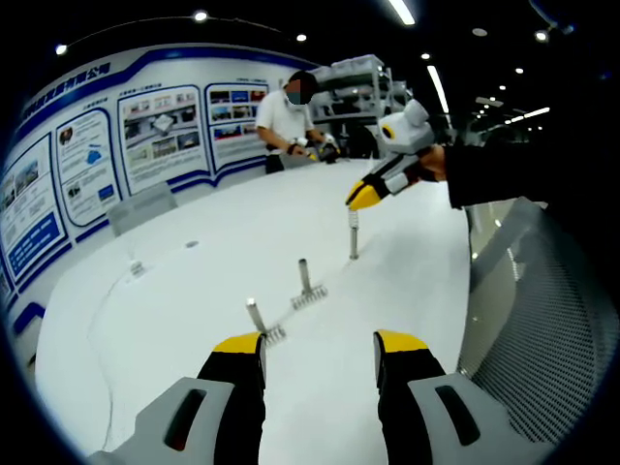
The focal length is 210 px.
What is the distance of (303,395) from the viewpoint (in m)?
0.160

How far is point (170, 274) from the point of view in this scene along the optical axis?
1.192 ft

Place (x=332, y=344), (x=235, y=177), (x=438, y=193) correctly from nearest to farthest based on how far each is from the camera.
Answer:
(x=332, y=344) < (x=438, y=193) < (x=235, y=177)

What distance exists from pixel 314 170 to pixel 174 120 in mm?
1692

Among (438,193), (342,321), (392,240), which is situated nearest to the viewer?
(342,321)

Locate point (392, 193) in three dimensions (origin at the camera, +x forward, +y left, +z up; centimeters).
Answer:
(29.0, -11.7, 6.7)

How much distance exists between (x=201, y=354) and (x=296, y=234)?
333 millimetres

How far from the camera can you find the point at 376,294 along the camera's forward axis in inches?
11.20

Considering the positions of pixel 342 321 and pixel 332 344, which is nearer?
pixel 332 344

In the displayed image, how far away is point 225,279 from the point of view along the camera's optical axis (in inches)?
13.52

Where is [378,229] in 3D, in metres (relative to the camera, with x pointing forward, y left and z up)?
(0.469, -0.148, 0.021)

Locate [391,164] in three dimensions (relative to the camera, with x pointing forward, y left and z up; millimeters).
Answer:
(310, -127, 123)

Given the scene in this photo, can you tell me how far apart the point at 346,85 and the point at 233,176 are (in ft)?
6.687

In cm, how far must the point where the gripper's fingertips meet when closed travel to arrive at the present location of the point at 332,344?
12.2

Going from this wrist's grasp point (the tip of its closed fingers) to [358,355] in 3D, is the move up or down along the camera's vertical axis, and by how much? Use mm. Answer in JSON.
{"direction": "down", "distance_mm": 72}

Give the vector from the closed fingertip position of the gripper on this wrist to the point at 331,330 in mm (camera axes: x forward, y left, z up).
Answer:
(119, -17, -56)

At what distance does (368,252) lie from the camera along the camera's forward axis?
1.265 ft

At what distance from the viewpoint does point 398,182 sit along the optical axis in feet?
0.901

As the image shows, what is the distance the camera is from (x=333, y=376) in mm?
179

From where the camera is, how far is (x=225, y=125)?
2.039 meters

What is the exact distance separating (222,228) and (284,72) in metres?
3.125

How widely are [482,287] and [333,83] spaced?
299.9 centimetres

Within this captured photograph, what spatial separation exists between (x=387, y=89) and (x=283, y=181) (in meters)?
2.603

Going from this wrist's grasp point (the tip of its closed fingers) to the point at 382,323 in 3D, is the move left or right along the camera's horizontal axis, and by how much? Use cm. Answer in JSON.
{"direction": "right", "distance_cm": 8.1}

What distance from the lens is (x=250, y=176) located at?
8.449 feet

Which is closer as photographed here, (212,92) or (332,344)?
(332,344)

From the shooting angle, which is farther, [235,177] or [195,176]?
[235,177]
